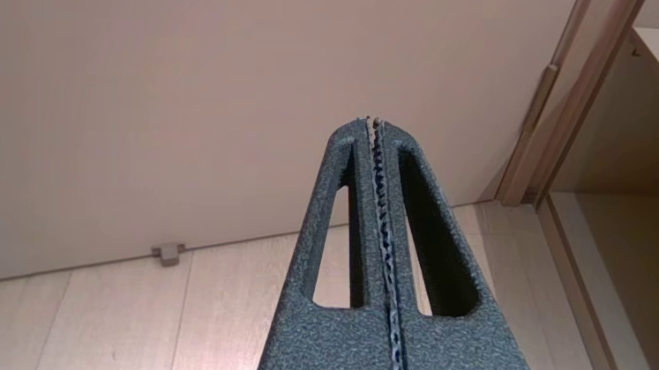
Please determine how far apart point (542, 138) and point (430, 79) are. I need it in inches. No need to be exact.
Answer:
10in
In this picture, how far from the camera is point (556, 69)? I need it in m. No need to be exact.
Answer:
0.85m
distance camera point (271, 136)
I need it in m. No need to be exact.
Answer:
0.80m
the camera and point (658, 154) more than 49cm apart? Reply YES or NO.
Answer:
YES
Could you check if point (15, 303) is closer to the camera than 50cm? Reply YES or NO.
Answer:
NO
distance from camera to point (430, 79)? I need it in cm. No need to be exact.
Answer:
81cm
